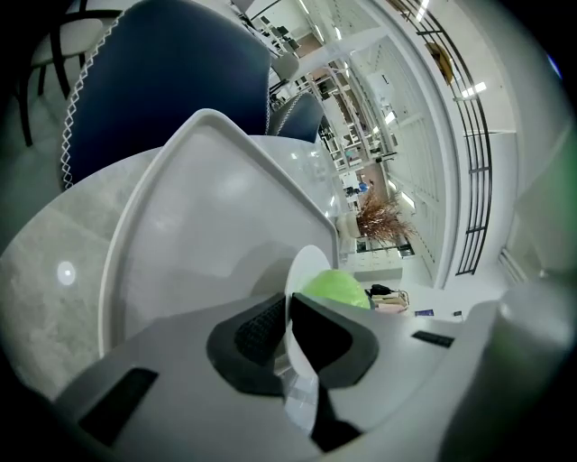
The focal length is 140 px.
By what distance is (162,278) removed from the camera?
0.253 feet
